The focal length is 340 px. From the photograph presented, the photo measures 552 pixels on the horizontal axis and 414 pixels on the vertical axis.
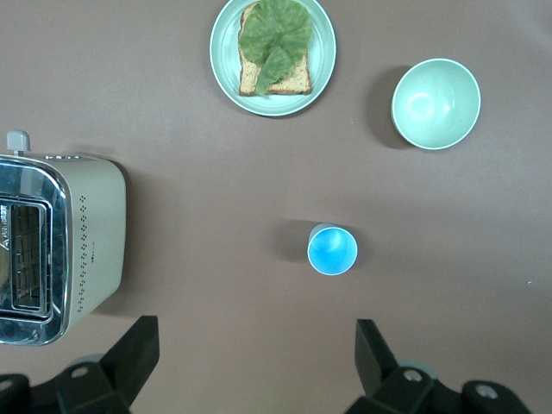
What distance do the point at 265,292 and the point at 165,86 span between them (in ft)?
1.31

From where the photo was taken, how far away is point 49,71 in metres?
0.56

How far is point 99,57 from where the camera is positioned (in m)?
0.55

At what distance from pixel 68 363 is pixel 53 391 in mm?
684

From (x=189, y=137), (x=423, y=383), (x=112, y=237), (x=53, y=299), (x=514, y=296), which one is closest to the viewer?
(x=423, y=383)

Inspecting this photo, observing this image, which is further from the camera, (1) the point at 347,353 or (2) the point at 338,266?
(1) the point at 347,353

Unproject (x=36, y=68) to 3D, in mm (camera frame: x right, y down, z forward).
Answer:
(-404, -238, 554)

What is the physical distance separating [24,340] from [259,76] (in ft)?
1.65

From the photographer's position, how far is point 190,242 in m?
0.60

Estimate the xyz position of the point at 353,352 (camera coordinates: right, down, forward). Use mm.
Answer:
(142, 270, 636)

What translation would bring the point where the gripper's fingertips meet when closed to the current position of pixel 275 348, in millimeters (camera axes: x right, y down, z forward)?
(4, 201, 471)

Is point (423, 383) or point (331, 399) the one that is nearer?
point (423, 383)

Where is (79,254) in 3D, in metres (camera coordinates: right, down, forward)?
(-0.268, 0.059, 0.447)

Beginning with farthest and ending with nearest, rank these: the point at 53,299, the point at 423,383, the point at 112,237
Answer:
the point at 112,237 > the point at 53,299 > the point at 423,383

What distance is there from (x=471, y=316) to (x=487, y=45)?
47.8cm

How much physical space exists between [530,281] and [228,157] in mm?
594

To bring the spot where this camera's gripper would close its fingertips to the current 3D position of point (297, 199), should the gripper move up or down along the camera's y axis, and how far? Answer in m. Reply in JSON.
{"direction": "up", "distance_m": 0.082}

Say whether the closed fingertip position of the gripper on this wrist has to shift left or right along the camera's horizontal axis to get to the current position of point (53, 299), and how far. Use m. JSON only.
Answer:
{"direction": "left", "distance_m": 0.286}

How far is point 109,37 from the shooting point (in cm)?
54.5

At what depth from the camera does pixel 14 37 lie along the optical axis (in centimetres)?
54.6

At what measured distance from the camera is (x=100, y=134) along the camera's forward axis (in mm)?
571

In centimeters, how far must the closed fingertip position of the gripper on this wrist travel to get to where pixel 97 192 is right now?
41.1

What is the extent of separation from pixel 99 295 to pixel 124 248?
0.336 ft

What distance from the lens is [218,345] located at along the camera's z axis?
2.083ft

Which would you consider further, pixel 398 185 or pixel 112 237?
pixel 398 185

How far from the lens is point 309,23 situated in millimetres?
514

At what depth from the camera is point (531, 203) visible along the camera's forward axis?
1.923 ft
